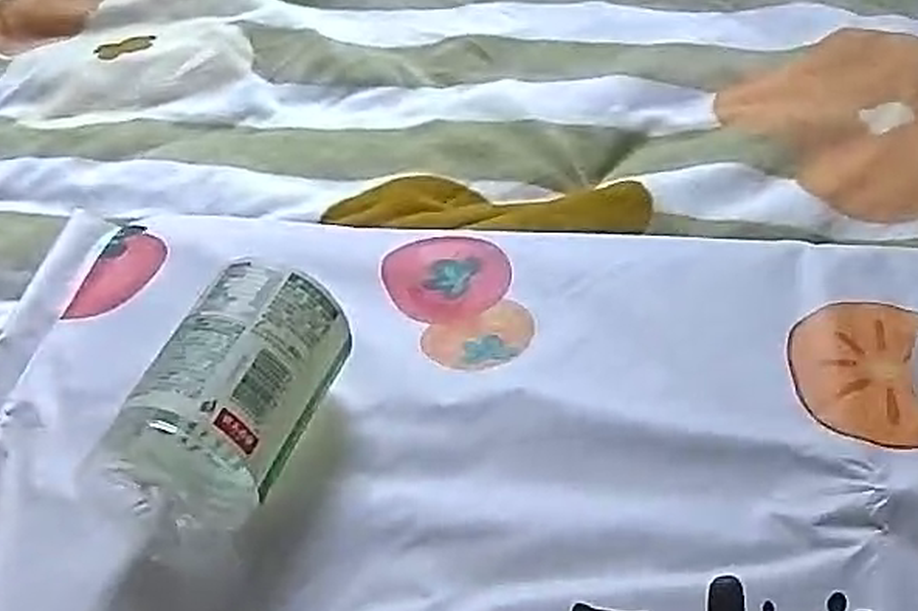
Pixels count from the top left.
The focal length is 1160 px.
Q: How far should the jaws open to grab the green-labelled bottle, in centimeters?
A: 6.1cm.
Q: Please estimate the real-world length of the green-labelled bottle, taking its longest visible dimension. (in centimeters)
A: 11.7cm.
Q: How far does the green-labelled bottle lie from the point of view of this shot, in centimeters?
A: 38.6cm.
